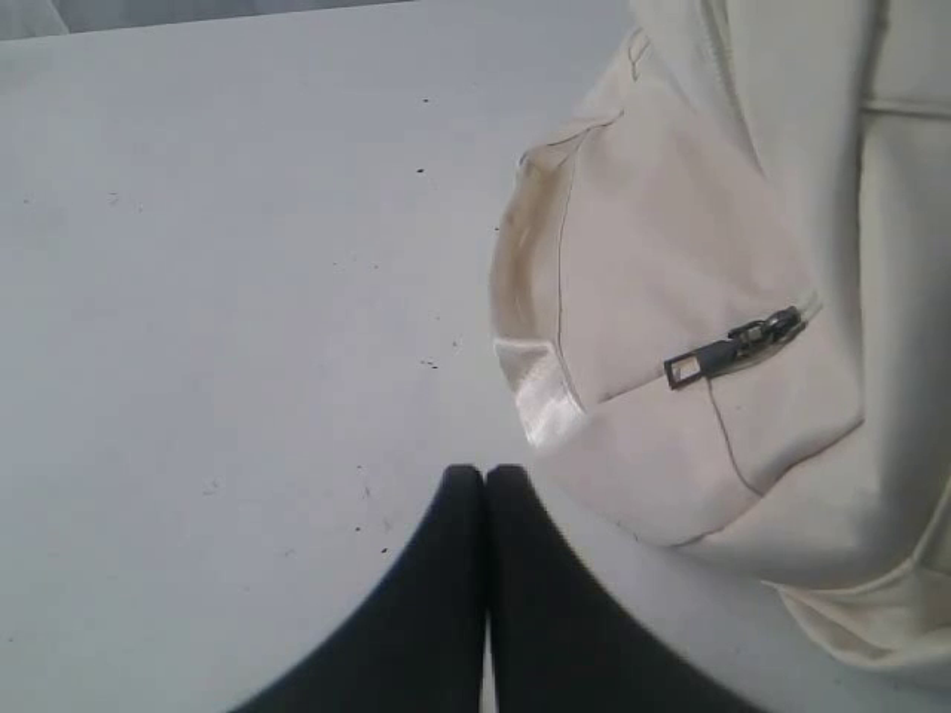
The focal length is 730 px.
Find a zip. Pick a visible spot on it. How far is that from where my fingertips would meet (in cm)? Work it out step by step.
Where the fingertips would meet: at (483, 517), depth ≈ 12.0 cm
Zip: at (761, 337), depth ≈ 20.6 cm
Ahead = object depth - fingertip depth = 20.6 - 12.0 = 8.6 cm
Right of the fingertips ≈ 7.9 cm
Down from the fingertips ≈ -2.8 cm
Total distance = sqrt(ahead^2 + right^2 + down^2) = sqrt(8.6^2 + 7.9^2 + (-2.8)^2) = 12.0 cm
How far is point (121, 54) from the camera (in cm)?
62.6
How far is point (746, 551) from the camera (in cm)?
19.7
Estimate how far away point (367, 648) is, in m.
0.069
